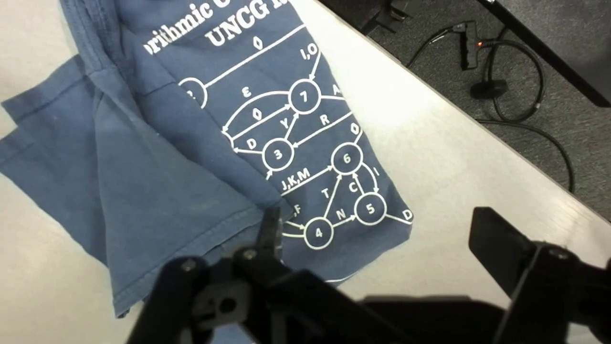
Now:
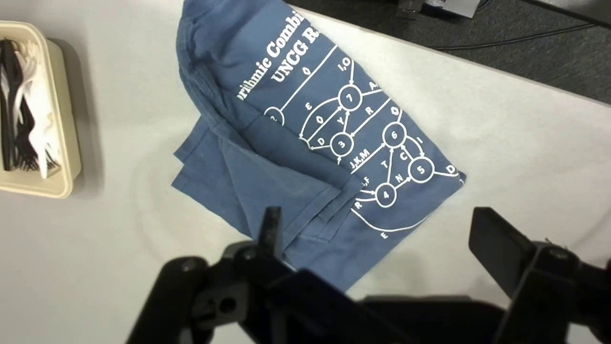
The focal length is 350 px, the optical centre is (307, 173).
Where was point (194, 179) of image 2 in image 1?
[28, 154]
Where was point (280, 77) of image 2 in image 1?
[219, 39]
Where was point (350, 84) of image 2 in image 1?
[309, 79]
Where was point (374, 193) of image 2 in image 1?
[303, 228]
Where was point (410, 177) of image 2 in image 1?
[355, 216]
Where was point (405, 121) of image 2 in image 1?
[363, 145]
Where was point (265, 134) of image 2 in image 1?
[173, 111]
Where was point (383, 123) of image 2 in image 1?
[337, 140]
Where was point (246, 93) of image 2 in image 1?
[159, 47]
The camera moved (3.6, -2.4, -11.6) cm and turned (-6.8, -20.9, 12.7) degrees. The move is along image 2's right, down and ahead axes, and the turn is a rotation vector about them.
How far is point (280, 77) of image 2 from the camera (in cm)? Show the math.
In image 1: (219, 39)
Lens distortion: small
With the camera's turn undone = (219, 39) rotated by (6.8, 20.9, -12.7) degrees = (314, 5)
Disparity in y = 5 - 77 = -72 px
Pixels from centre = 5 - 173 = -168 px
Depth = (focal length × move down - pixels from centre × move ahead) / disparity = (350 × (-2.4) - (-168) × (-11.6)) / (-72) = (-840 - 1948.8) / (-72) = -2788.8 / (-72) = 38.7 cm
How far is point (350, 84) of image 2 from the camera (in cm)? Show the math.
In image 1: (309, 79)
Lens distortion: small
With the camera's turn undone = (309, 79) rotated by (6.8, 20.9, -12.7) degrees = (416, 12)
Disparity in y = 12 - 84 = -72 px
Pixels from centre = 12 - 173 = -161 px
Depth = (focal length × move down - pixels from centre × move ahead) / disparity = (350 × (-2.4) - (-161) × (-11.6)) / (-72) = (-840 - 1867.6) / (-72) = -2707.6 / (-72) = 37.6 cm
